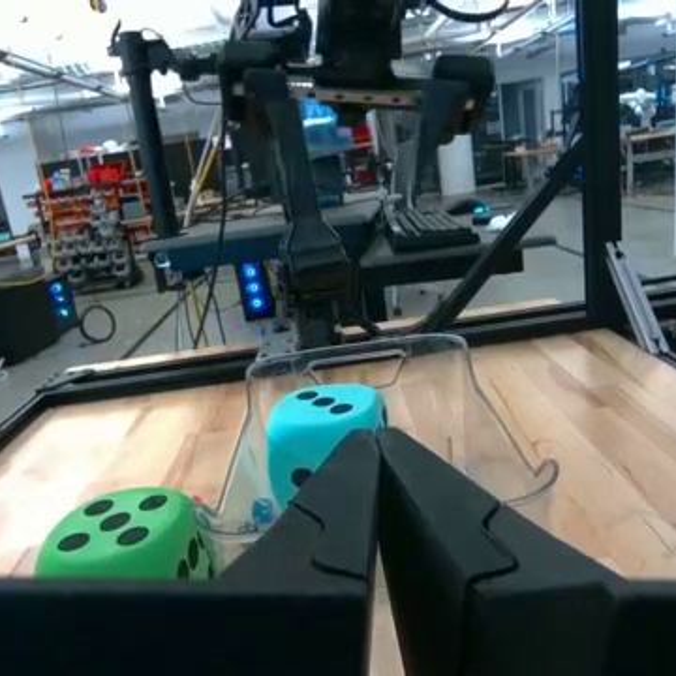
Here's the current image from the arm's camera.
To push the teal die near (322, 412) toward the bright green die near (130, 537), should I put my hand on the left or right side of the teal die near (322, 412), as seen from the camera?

Right

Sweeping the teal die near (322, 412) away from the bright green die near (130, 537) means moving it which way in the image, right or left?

Right

